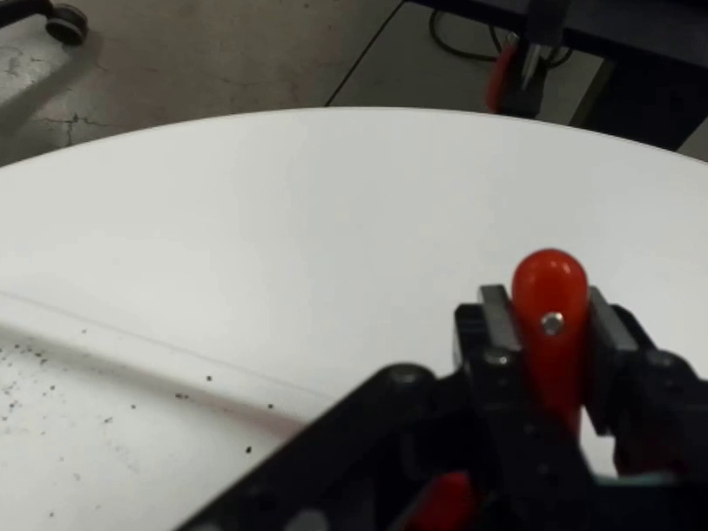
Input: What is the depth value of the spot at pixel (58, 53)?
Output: About 1182 millimetres
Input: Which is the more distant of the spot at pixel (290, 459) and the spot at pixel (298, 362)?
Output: The spot at pixel (298, 362)
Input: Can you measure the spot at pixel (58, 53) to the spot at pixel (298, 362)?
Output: About 1114 millimetres
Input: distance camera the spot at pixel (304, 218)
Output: About 291 millimetres
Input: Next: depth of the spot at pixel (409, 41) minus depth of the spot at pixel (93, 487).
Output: About 905 millimetres
